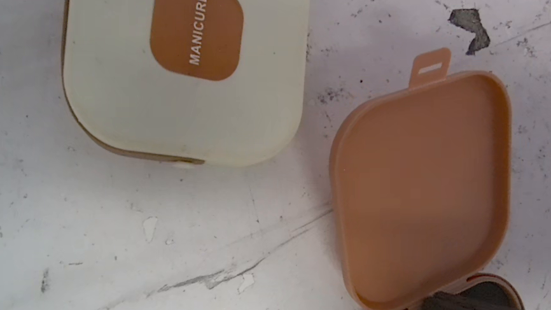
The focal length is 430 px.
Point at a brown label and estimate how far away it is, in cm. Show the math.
Pixel: (199, 16)
Endpoints: (152, 22), (241, 35)
Span in pixels = √((241 − 152)² + (35 − 22)²) = 90 px
Physical span ≈ 4.0 cm
Depth = focal length × physical span ÷ span in pixels = 430 × 4.0 ÷ 90 = 19.1 cm
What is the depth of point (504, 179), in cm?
23.3
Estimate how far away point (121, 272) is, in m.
0.21
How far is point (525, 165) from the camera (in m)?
0.28
